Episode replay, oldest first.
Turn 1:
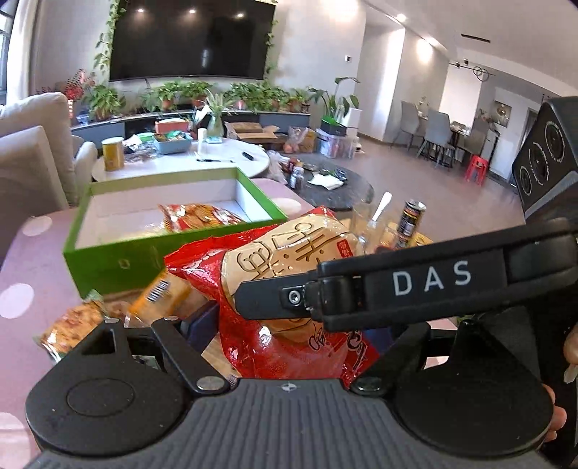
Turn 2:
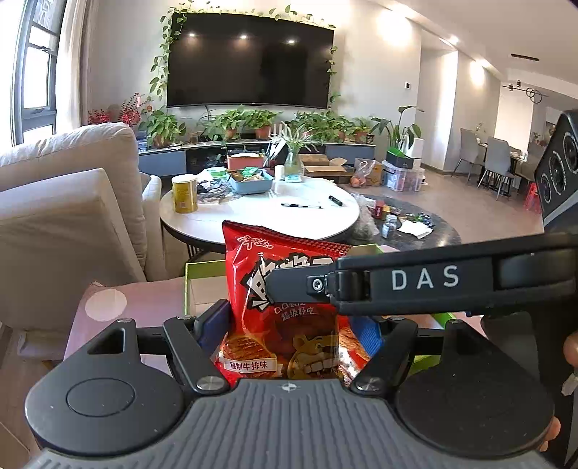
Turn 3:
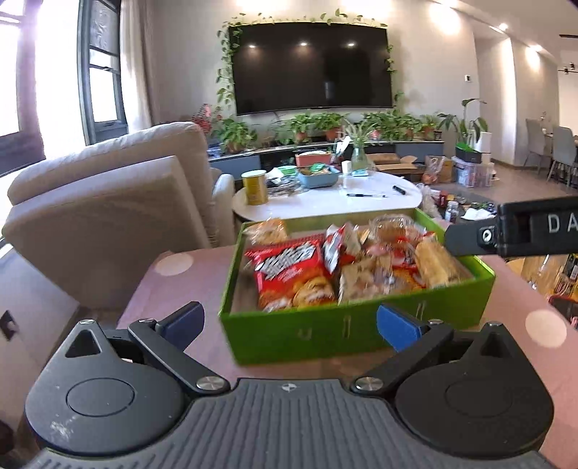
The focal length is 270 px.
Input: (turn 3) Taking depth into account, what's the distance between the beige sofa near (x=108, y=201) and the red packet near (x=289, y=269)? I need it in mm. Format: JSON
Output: {"result_mm": 380}
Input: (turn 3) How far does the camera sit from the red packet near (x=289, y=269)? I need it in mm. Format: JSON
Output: {"result_mm": 267}
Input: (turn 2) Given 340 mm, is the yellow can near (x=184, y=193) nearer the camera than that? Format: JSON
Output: {"result": false}
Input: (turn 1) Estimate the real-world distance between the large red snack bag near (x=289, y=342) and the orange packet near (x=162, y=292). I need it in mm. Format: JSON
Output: {"result_mm": 154}
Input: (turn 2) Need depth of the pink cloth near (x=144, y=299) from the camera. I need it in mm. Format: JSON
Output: {"result_mm": 334}
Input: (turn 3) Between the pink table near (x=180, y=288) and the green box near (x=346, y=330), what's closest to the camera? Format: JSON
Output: {"result": "green box"}
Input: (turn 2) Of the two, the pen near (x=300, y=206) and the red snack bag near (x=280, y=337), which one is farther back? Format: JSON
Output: {"result": "pen"}
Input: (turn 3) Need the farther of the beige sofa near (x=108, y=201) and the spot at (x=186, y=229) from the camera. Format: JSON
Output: {"result": "spot at (x=186, y=229)"}
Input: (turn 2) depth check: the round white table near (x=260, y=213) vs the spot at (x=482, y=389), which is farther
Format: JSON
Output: {"result": "round white table near (x=260, y=213)"}
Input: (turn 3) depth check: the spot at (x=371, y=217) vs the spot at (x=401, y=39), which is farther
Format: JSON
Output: {"result": "spot at (x=401, y=39)"}
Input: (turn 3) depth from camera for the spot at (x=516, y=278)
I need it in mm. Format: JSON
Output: {"result_mm": 285}
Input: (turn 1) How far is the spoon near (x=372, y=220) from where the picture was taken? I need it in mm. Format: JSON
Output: {"result_mm": 561}
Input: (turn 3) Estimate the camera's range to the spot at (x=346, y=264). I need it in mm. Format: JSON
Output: {"result_mm": 262}
